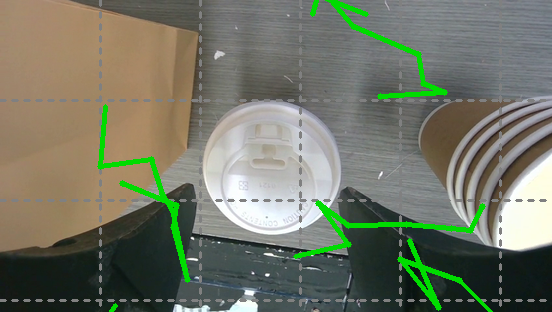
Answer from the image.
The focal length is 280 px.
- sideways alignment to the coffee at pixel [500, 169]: right 104 millimeters
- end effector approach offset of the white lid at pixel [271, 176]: 20 millimeters
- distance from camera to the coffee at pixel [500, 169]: 123 millimeters
